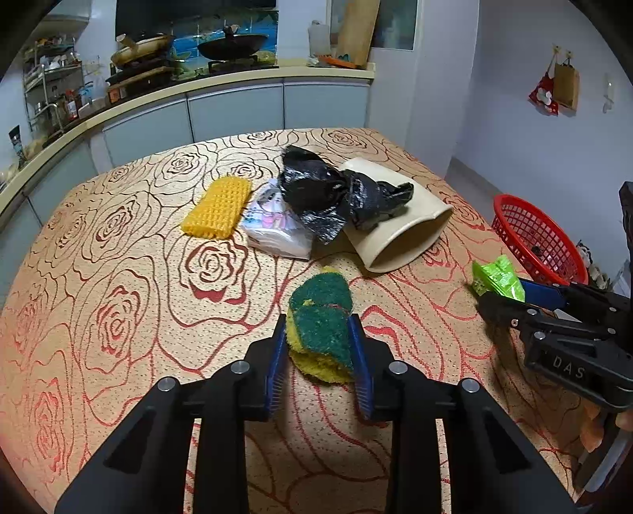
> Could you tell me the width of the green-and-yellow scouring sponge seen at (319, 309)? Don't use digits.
Three centimetres
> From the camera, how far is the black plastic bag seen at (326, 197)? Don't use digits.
Fourteen centimetres
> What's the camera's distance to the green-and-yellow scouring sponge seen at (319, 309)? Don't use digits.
Twelve centimetres
